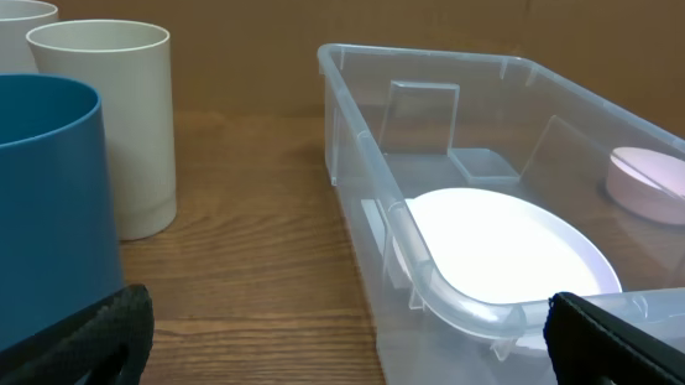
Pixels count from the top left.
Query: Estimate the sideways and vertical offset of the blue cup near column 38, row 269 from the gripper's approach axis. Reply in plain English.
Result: The sideways and vertical offset from the gripper's axis to the blue cup near column 38, row 269 is 153 millimeters to the left and 60 millimeters down.
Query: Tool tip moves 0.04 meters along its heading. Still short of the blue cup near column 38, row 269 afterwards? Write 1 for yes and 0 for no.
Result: 1
